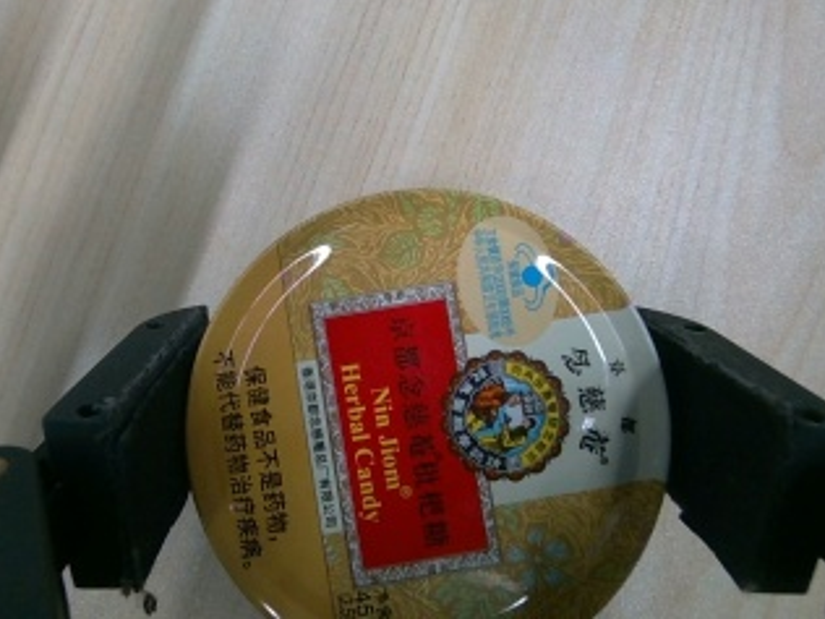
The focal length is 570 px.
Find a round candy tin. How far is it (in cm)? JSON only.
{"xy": [429, 416], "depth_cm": 8.2}
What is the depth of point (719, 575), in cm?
10.3
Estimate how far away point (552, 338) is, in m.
0.071
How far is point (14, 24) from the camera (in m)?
0.112
